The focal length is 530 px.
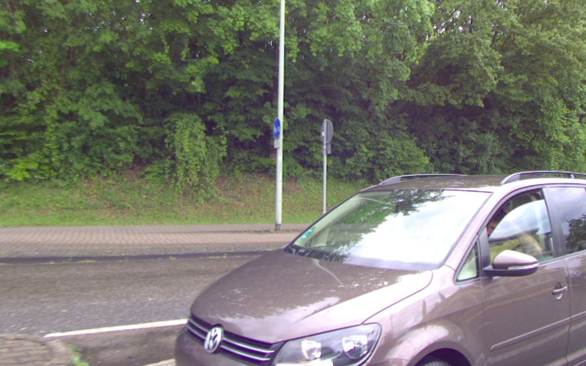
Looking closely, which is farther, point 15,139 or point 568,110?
point 568,110

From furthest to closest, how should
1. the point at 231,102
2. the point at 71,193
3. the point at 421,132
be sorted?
1. the point at 421,132
2. the point at 231,102
3. the point at 71,193

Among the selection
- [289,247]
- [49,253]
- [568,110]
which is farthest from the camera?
[568,110]

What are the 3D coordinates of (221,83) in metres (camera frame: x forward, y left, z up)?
(19.89, 2.62, 3.54)

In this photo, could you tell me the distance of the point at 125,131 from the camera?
60.6ft

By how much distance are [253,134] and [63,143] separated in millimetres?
8428

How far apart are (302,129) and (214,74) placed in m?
4.19

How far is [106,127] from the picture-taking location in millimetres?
18298

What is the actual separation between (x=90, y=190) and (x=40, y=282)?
34.9 feet

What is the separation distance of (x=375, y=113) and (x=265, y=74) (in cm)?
587

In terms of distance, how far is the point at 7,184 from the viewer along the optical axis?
57.7 ft

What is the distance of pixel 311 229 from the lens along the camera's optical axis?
13.5 ft

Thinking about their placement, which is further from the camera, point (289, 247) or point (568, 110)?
point (568, 110)

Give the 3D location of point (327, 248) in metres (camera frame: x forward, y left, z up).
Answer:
(4.27, -0.28, -0.51)

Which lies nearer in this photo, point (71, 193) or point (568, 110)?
point (71, 193)

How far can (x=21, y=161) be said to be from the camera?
57.8 ft

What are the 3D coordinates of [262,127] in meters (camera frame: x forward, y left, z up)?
(20.96, 1.19, 2.09)

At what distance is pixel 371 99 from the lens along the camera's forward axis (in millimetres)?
23945

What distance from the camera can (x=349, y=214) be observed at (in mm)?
4308

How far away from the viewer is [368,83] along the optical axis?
23939 millimetres

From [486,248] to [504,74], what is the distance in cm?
2114

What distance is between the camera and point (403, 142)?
2352 cm

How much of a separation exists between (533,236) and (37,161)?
58.5 ft
